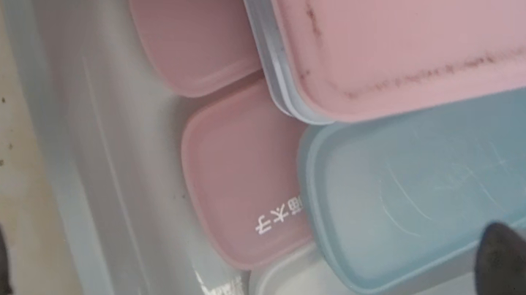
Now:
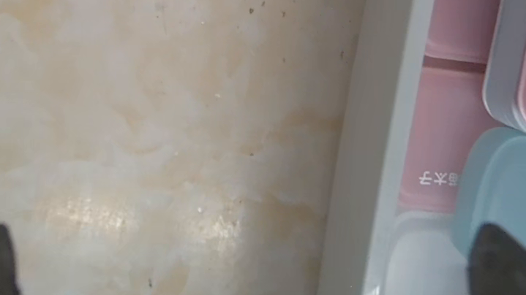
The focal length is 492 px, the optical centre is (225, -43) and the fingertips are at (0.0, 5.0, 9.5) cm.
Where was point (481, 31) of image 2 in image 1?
[240, 36]
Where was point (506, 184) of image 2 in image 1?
[344, 184]
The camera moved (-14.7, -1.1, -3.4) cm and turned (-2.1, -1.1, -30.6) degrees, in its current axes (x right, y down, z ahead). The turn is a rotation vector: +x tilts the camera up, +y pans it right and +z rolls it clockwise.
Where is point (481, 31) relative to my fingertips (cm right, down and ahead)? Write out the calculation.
In image 1: (240, 36)
Lens distortion: small
Without the rotation = (240, 36) rotated by (2.1, 1.1, 30.6) degrees = (212, 18)
Parallax in x = 212 - 481 = -269 px
Pixels from centre = 212 - 225 = -13 px
Depth = (focal length × move right - pixels from centre × move ahead) / parallax = (492 × (-14.7) - (-13) × (-3.4)) / (-269) = (-7232.4 - 44.2) / (-269) = -7276.6 / (-269) = 27.1 cm
Right of the camera ≈ 14.1 cm
Down from the camera ≈ 3.7 cm
Offset = (right, down, depth) - fingertips = (14.1, 3.7, 27.1) - (0.0, 5.0, 9.5) = (14.1, -1.3, 17.6) cm
Between the fingers? no
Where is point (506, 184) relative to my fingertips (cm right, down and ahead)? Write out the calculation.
In image 1: (344, 184)
Lens distortion: small
Without the rotation = (344, 184) rotated by (2.1, 1.1, 30.6) degrees = (226, 194)
Parallax in x = 226 - 506 = -280 px
Pixels from centre = 226 - 225 = 1 px
Depth = (focal length × move right - pixels from centre × move ahead) / parallax = (492 × (-14.7) - 1 × (-3.4)) / (-280) = (-7232.4 - (-3.4)) / (-280) = -7229 / (-280) = 25.8 cm
Right of the camera ≈ 14.7 cm
Down from the camera ≈ 11.1 cm
Offset = (right, down, depth) - fingertips = (14.7, 11.1, 25.8) - (0.0, 5.0, 9.5) = (14.7, 6.1, 16.3) cm
Between the fingers? no
